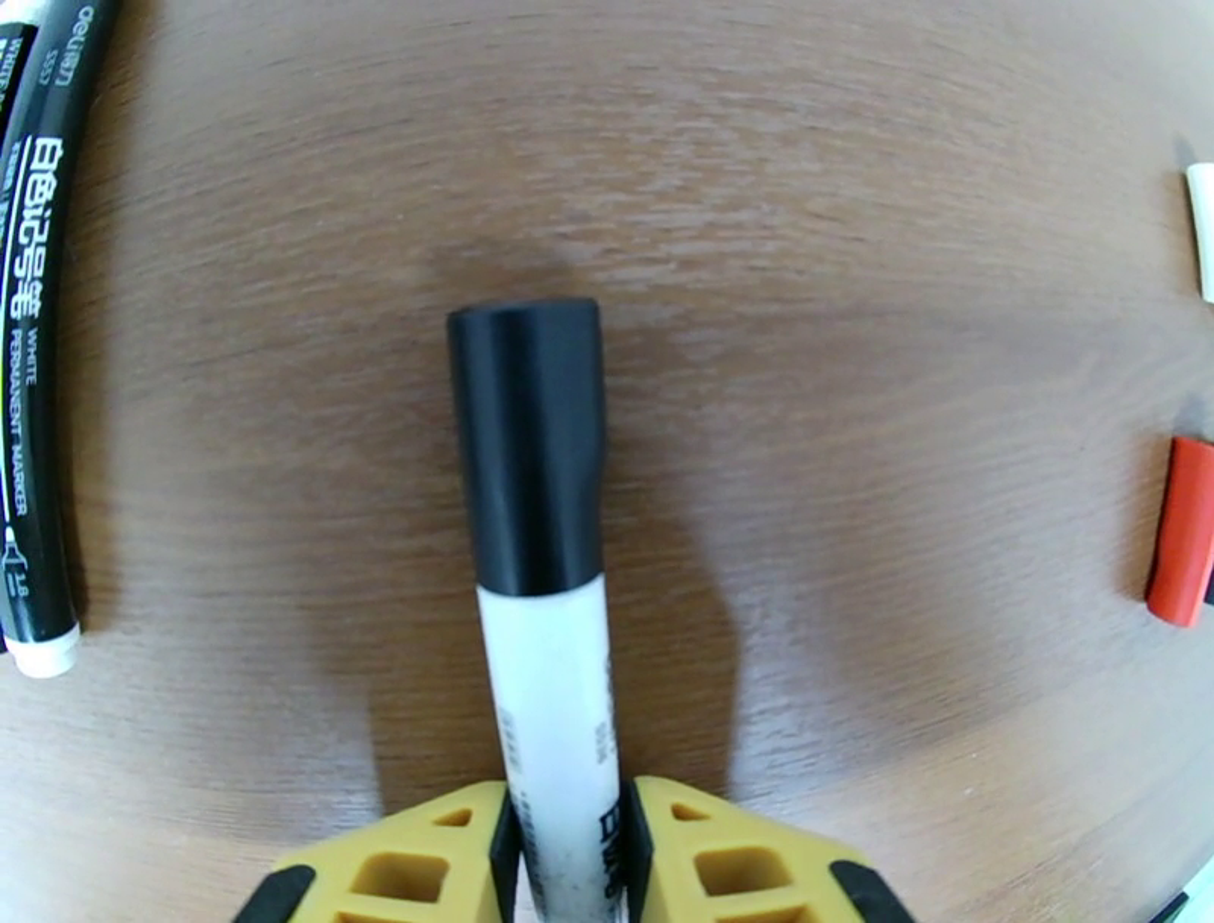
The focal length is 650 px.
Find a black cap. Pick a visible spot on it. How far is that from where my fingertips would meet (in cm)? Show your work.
Where the fingertips would meet: at (593, 794), depth ≈ 9.0 cm
Black cap: at (524, 357), depth ≈ 6.2 cm
Forward = object depth − fingertip depth = 6.2 − 9.0 = -2.8 cm
Right of the fingertips ≈ -0.8 cm
Down from the fingertips ≈ -6.0 cm
Straight-line distance = √(forward² + right² + down²) = √((-2.8)² + (-0.8)² + (-6.0)²) = 6.7 cm
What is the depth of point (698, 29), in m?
0.067
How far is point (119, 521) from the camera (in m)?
0.076
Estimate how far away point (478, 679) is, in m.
0.084
